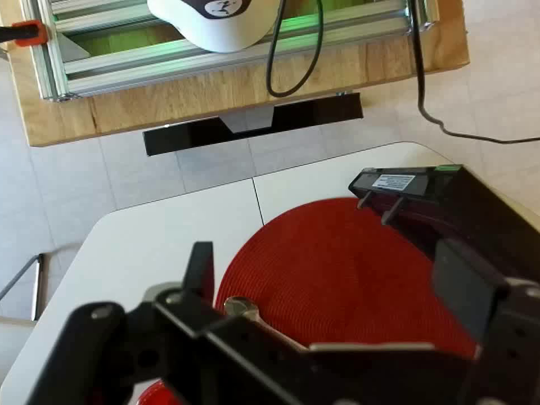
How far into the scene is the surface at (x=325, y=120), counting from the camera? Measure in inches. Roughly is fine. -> The image puts the surface at (x=325, y=120) at a depth of 46 inches.
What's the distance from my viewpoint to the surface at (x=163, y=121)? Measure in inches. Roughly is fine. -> The depth of the surface at (x=163, y=121) is 22 inches.
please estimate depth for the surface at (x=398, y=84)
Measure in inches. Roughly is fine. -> The depth of the surface at (x=398, y=84) is 50 inches.
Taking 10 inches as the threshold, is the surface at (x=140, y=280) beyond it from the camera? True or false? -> true
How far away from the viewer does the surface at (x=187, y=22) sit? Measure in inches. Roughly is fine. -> The camera sees the surface at (x=187, y=22) at a depth of 18 inches.
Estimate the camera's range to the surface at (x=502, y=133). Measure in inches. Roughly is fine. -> The surface at (x=502, y=133) is at a depth of 52 inches.
